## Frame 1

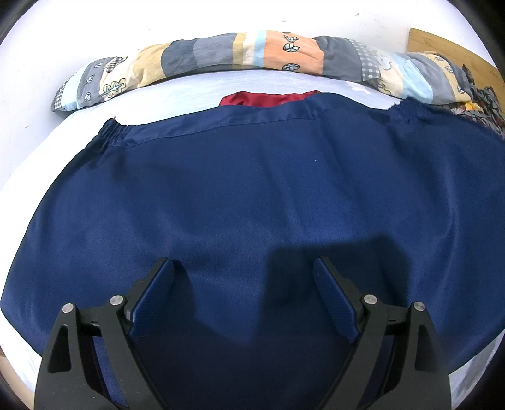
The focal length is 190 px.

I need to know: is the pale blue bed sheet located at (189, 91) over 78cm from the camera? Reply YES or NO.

NO.

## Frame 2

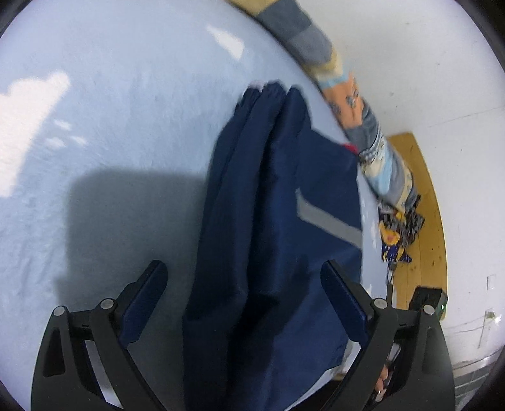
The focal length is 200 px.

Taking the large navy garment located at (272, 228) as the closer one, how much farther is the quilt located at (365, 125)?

Approximately 46.9cm.

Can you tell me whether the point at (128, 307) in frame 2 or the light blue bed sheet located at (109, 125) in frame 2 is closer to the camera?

The point at (128, 307) in frame 2.

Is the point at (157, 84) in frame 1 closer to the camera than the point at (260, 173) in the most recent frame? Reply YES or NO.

NO.

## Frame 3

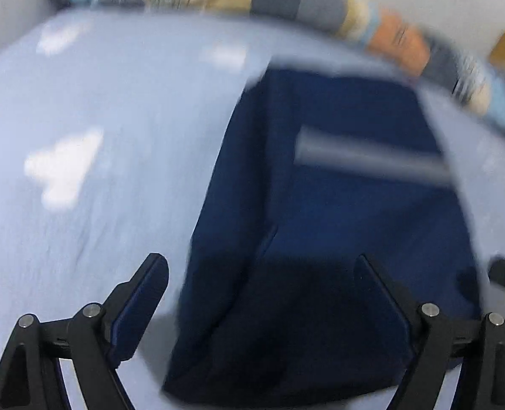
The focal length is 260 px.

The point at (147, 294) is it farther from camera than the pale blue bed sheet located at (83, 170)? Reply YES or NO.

NO.

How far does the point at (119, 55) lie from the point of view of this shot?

Approximately 35.9cm.

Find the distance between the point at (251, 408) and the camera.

Approximately 14.7cm.

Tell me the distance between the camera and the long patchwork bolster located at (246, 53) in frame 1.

Approximately 41.6cm.

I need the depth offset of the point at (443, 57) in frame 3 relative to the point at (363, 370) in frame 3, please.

Approximately 32.7cm.

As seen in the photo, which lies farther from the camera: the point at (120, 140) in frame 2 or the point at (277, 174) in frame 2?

The point at (277, 174) in frame 2.

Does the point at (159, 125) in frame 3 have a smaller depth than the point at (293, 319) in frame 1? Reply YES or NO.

NO.

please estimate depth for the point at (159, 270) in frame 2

Approximately 9.9cm.

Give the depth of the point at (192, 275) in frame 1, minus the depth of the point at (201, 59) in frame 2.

-6.0cm.

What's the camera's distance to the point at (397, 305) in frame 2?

Approximately 85.6cm.

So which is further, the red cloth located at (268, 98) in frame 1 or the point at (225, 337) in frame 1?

The red cloth located at (268, 98) in frame 1.

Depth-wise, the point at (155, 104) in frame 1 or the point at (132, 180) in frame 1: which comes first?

The point at (132, 180) in frame 1.

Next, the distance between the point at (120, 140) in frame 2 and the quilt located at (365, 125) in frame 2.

Approximately 74.6cm.

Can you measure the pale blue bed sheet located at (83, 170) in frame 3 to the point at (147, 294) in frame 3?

Approximately 20.9cm.

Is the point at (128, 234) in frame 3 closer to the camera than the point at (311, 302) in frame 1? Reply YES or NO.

NO.

